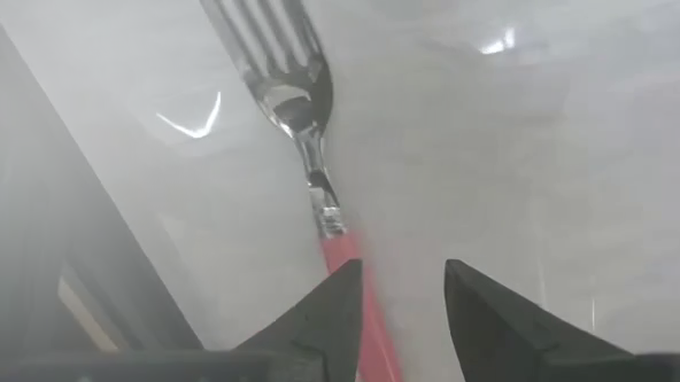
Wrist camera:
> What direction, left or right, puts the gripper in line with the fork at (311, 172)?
Left.
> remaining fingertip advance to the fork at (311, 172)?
0.6in.
